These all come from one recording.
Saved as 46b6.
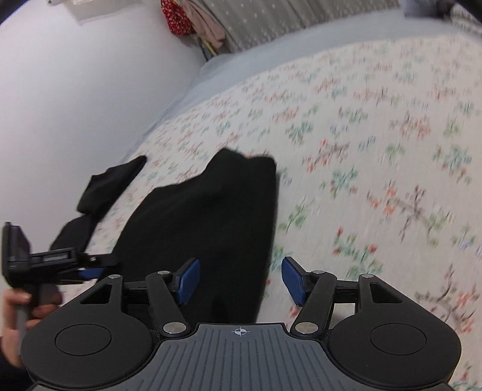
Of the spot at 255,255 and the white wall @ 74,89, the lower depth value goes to the spot at 255,255.
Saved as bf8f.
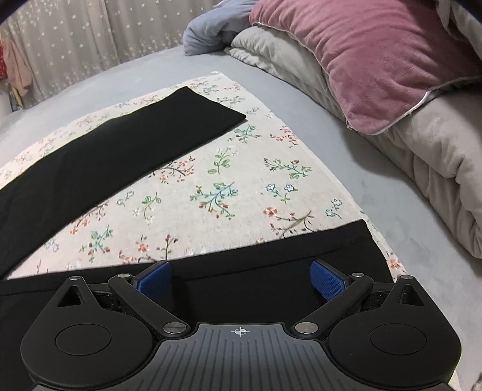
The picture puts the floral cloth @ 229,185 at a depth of 20.9 centimeters.
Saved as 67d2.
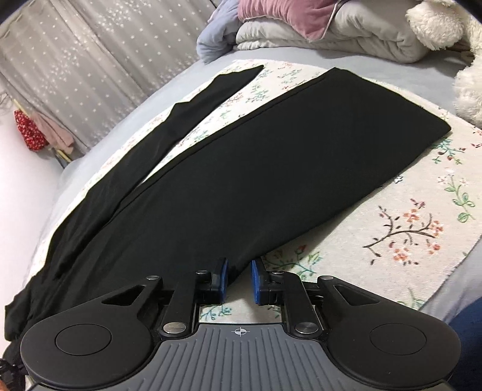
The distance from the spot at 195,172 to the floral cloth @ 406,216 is 23.7 centimeters.
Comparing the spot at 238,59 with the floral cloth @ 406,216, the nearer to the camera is the floral cloth @ 406,216.
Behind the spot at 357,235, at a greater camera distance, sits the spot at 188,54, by 168.8 centimeters.
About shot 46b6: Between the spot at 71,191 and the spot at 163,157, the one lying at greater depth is the spot at 71,191.
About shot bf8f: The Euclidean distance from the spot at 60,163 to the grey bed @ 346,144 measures 42.1 centimeters.
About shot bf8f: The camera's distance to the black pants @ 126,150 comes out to 25.9 centimeters.
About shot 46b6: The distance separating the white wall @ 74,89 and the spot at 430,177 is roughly 199.9 centimeters.
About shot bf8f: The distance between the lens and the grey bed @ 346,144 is 25.2 centimeters.
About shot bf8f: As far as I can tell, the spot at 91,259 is 16.2 centimeters from the camera.
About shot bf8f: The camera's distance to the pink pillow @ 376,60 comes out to 15.3 centimeters.
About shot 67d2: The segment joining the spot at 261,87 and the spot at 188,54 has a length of 205.4 centimeters.
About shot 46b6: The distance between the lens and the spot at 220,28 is 177.9 centimeters.
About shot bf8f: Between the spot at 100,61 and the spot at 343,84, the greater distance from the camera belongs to the spot at 100,61.
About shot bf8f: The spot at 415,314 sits 5.1 centimeters from the camera.
